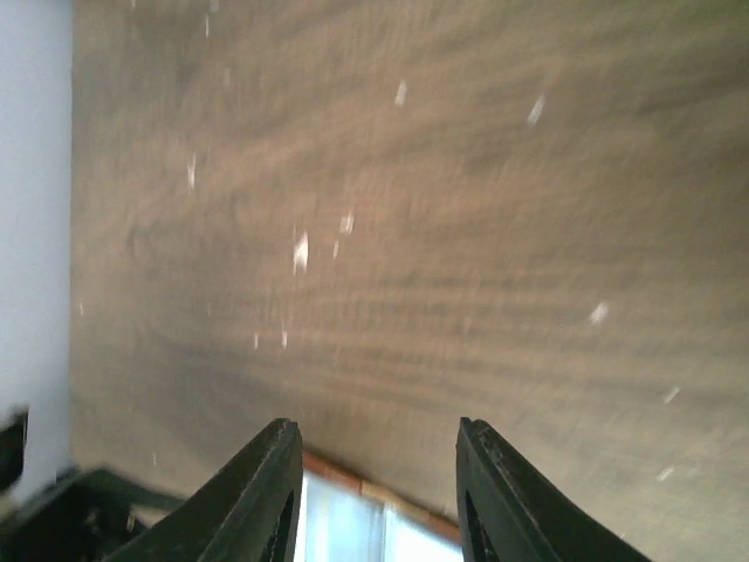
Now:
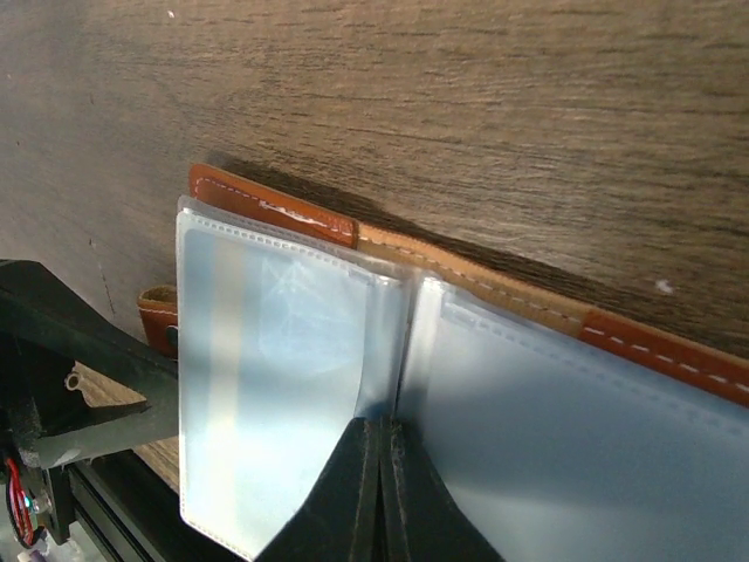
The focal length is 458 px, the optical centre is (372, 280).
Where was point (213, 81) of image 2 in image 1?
[304, 416]
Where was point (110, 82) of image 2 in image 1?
[252, 402]
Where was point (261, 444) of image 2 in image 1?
out of view
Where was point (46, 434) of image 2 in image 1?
out of view
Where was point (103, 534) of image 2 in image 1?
out of view
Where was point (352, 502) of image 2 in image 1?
on the gripper
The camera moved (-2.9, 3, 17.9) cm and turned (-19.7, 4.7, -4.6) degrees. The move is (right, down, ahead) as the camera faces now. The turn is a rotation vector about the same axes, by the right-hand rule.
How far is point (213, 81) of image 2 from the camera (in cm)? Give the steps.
Same point in image 1: (304, 416)
Lens distortion: small
With the camera's turn undone = (304, 416) rotated by (19.7, -4.7, 4.6) degrees = (264, 248)
Parallax in y = 248 - 81 = 167 px
Pixels from centre = 248 - 280 = -32 px
Depth = (focal length * move down - pixels from centre * move ahead) / parallax = (458 * 3 - (-32) * 17.9) / 167 = (1374 - (-572.8)) / 167 = 1946.8 / 167 = 11.7 cm
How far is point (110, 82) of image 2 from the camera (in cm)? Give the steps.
Same point in image 1: (252, 402)
Lens distortion: small
With the camera's turn undone = (252, 402) rotated by (19.7, -4.7, 4.6) degrees = (211, 231)
Parallax in y = 231 - 82 = 149 px
Pixels from centre = 231 - 280 = -49 px
Depth = (focal length * move down - pixels from centre * move ahead) / parallax = (458 * 3 - (-49) * 17.9) / 149 = (1374 - (-877.1)) / 149 = 2251.1 / 149 = 15.1 cm
